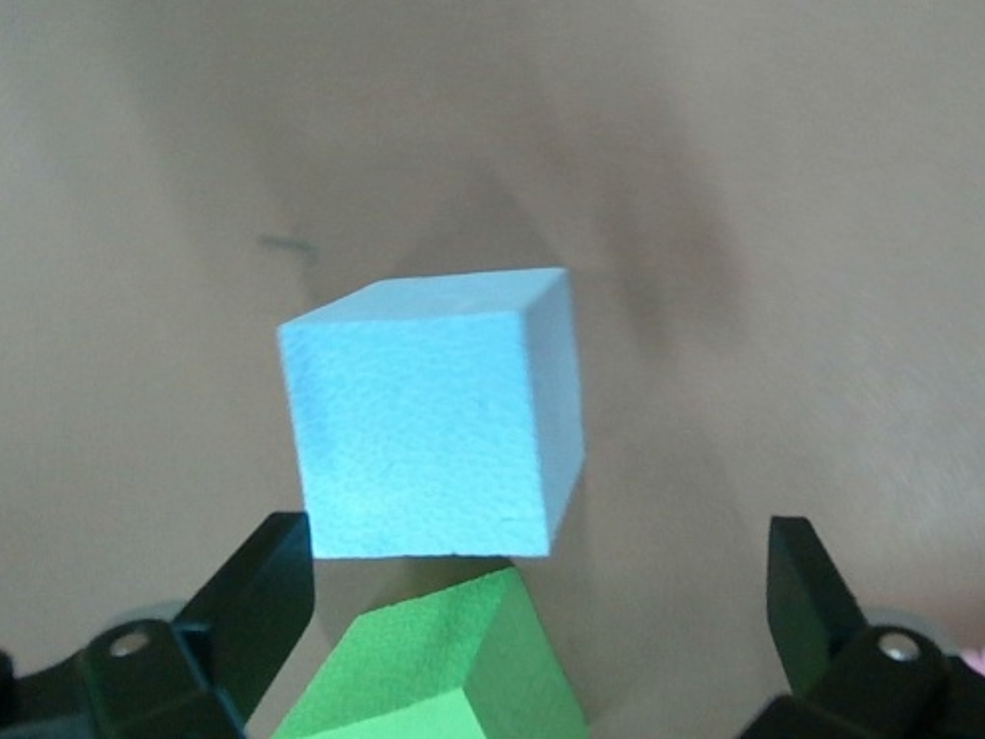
1. Do you know how far the fingertips are from the light blue block at (x=433, y=413)? Don't use digits.
four centimetres
2. Is the green block at (x=433, y=669) right of the gripper or left of it?
left
3. For alignment with the green block at (x=433, y=669), how much vertical motion in the tool frame does the gripper need? Don't use digits.
five centimetres down
